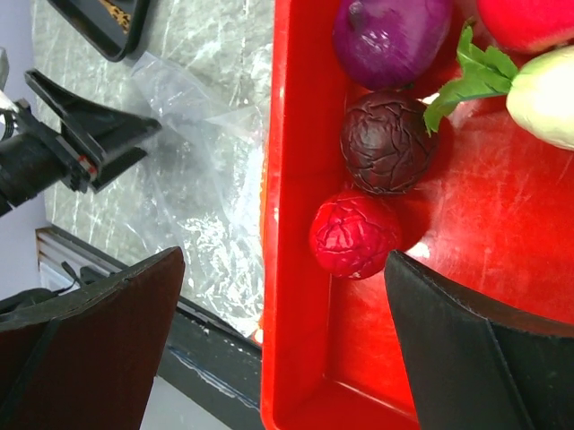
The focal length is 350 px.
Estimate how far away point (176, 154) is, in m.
0.433
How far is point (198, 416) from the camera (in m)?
0.480
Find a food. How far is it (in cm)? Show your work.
Pixel: (387, 40)
Endpoints: (334, 45), (440, 45)
Span in the image = 440 - 334 = 106 px
Physical span: about 6.7 cm
Distance from the camera = focal length * physical span / span in the image = 350 * 6.7 / 106 = 22.1 cm
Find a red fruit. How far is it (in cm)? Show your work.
Pixel: (355, 230)
Endpoints: (328, 270), (379, 198)
Span in the image = sqrt((379 - 328)^2 + (270 - 198)^2) = 88 px
Physical span: about 6.2 cm
Distance from the camera = focal length * physical span / span in the image = 350 * 6.2 / 88 = 24.7 cm
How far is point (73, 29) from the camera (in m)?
0.527
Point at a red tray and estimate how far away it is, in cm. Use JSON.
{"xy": [487, 219], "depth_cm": 24.2}
